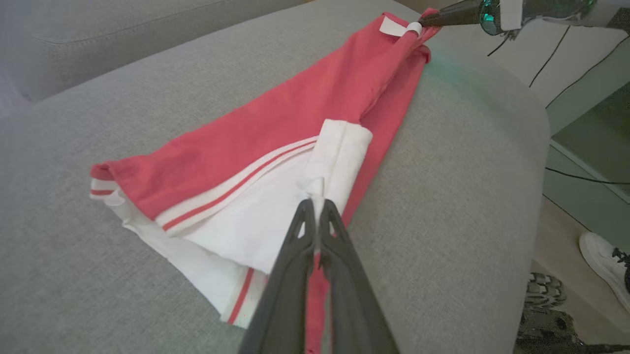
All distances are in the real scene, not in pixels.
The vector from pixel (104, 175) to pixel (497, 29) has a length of 16.1 inches.
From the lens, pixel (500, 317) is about 8.1 inches away.
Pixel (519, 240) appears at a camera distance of 10.1 inches.
